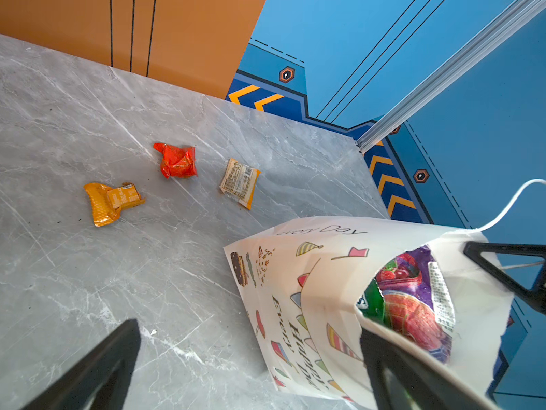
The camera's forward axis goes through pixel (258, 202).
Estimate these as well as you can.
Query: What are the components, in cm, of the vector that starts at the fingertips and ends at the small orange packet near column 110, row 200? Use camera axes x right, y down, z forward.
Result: (-22.2, -5.2, 27.0)
